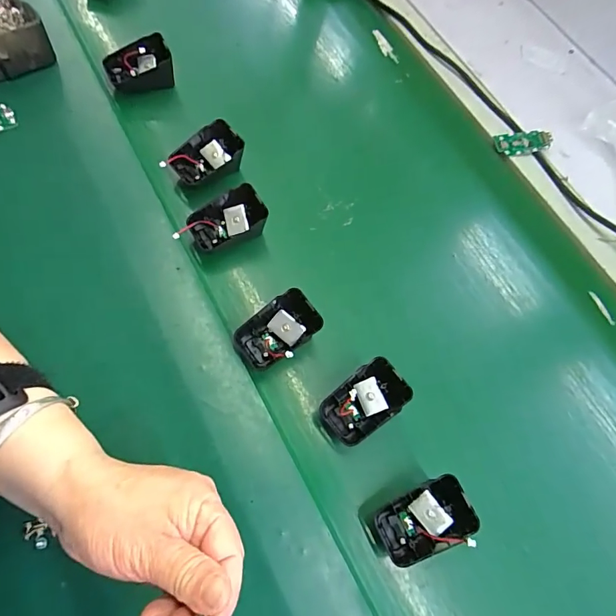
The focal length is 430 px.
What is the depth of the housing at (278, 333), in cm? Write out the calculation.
Edge pixels: (243, 361), (312, 304)
Real size: about 7.5 cm
Apparent size = sqrt((312 - 243)^2 + (361 - 304)^2) = 89 px
Distance = focal length * real size / apparent size = 430 * 7.5 / 89 = 36.2 cm
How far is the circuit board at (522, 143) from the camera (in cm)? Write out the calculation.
Edge pixels: (494, 147), (552, 140)
Real size: about 7.4 cm
Apparent size = sqrt((552 - 494)^2 + (147 - 140)^2) = 58 px
Distance = focal length * real size / apparent size = 430 * 7.4 / 58 = 54.9 cm
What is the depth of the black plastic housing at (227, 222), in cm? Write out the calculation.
Edge pixels: (194, 243), (266, 206)
Real size: about 7.6 cm
Apparent size = sqrt((266 - 194)^2 + (243 - 206)^2) = 81 px
Distance = focal length * real size / apparent size = 430 * 7.6 / 81 = 40.3 cm
